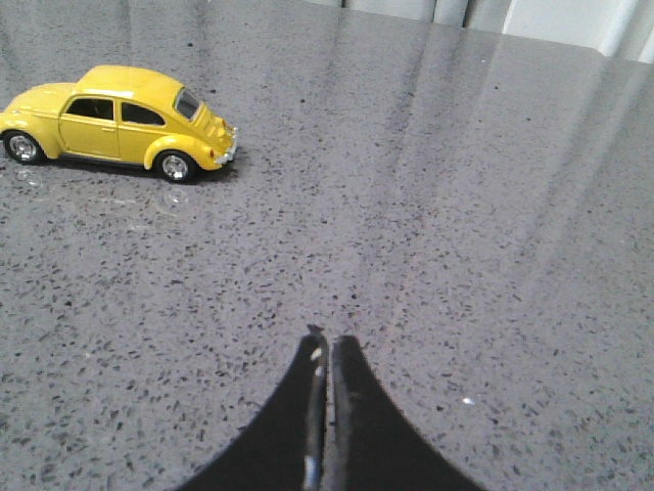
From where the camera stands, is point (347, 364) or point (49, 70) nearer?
point (347, 364)

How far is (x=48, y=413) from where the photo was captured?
0.467ft

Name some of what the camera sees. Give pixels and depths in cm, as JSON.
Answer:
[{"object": "yellow beetle", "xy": [115, 120], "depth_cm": 22.5}]

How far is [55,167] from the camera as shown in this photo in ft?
0.786

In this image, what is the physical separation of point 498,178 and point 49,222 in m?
0.233

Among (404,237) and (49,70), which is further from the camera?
(49,70)

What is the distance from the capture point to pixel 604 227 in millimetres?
267

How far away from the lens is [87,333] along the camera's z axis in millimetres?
166

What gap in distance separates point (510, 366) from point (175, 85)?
0.634 feet

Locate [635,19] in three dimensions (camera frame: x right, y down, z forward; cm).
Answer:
(33.4, -23.6, 55.3)

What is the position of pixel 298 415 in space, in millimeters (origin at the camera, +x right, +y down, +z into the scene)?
(-5, 29, 80)

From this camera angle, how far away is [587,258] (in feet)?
0.794

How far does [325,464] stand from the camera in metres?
0.100

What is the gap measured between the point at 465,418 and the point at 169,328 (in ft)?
0.336

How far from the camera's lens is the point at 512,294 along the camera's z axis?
212 millimetres

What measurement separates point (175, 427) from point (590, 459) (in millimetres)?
125

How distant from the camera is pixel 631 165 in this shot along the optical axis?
0.336m

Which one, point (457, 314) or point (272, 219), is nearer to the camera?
point (457, 314)
